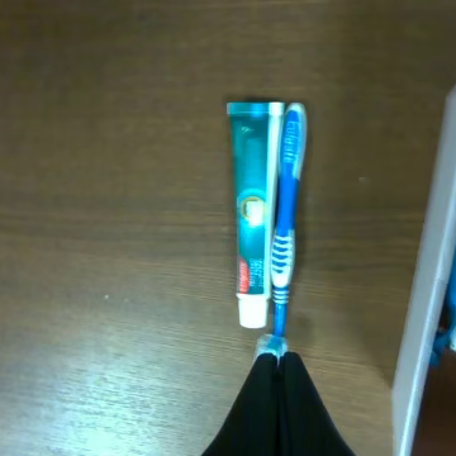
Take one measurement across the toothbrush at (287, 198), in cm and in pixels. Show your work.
Physical size ≈ 15.4 cm
Endpoints: (274, 334), (297, 102)
Apparent size = sqrt((297 - 274)^2 + (334 - 102)^2) = 233 px
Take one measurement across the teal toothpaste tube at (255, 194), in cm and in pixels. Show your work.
Physical size ≈ 14.6 cm
Endpoints: (255, 103), (255, 327)
Apparent size = 327 - 103 = 224 px
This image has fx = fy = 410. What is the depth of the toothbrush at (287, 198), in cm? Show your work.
Distance = focal length * physical size / apparent size = 410 * 15.4 / 233 = 27.1 cm
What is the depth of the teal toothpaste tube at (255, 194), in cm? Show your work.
Distance = focal length * physical size / apparent size = 410 * 14.6 / 224 = 26.7 cm
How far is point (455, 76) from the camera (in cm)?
24.3
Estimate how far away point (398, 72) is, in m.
0.250
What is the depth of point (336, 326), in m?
0.276
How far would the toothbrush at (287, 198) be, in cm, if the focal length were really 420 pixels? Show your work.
Distance = focal length * physical size / apparent size = 420 * 15.4 / 233 = 27.8 cm
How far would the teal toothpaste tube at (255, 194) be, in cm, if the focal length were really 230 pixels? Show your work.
Distance = focal length * physical size / apparent size = 230 * 14.6 / 224 = 15.0 cm
